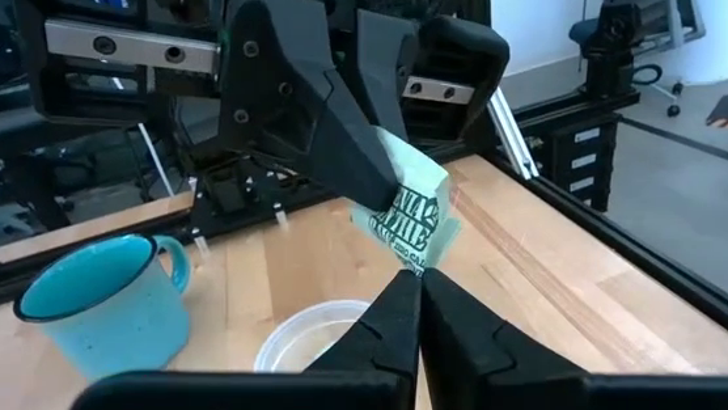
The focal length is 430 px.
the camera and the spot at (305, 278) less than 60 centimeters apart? Yes
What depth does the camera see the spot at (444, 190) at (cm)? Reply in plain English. From the lens, the spot at (444, 190) is about 11.1 centimeters away.
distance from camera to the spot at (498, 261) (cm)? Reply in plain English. Relative to the camera, the spot at (498, 261) sits at a depth of 41.9 centimeters.
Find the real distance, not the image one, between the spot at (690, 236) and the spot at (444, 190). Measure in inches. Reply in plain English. The distance of the spot at (690, 236) from the spot at (444, 190) is about 72.4 inches.
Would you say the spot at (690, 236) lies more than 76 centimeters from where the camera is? Yes
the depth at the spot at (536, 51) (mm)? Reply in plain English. The z-distance from the camera to the spot at (536, 51) is 3259 millimeters.
